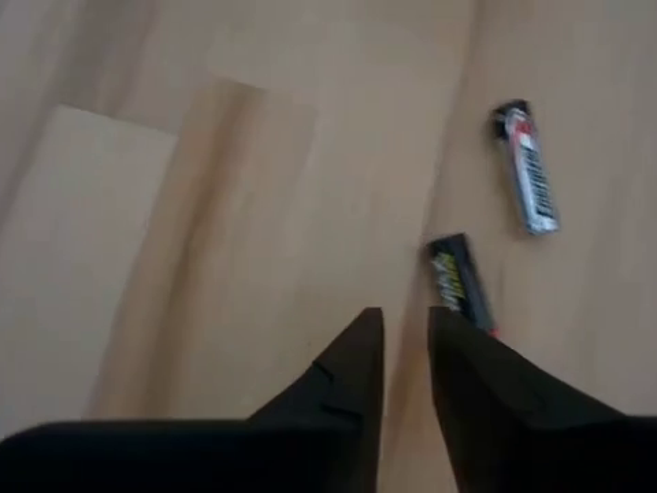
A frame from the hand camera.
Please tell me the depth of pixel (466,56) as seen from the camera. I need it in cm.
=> It's about 17.6 centimetres away.
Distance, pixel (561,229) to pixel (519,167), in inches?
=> Best guess: 1.2 inches.
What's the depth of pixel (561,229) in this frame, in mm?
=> That's 165 millimetres.
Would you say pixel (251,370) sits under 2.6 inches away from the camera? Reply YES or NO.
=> NO
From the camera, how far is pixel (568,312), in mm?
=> Depth: 159 millimetres.
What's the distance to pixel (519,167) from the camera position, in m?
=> 0.159 metres, roughly.
